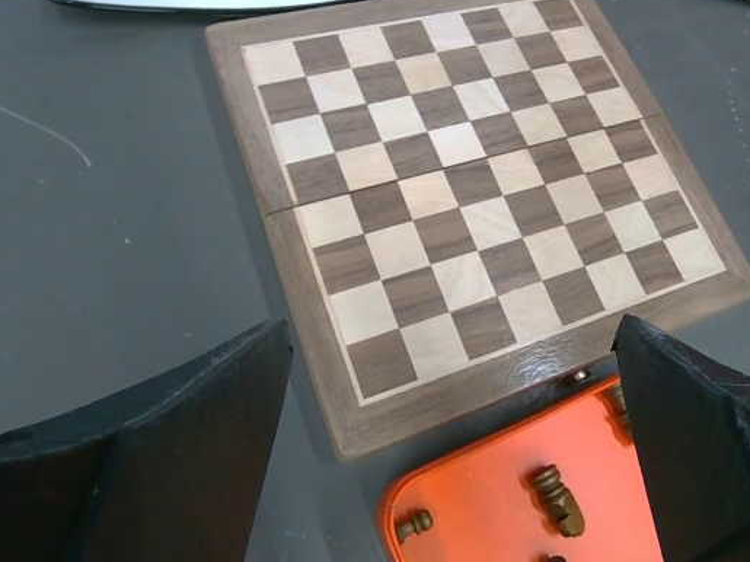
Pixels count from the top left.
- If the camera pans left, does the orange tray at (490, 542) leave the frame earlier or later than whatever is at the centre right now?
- Earlier
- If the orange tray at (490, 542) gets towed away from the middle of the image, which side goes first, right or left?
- Right
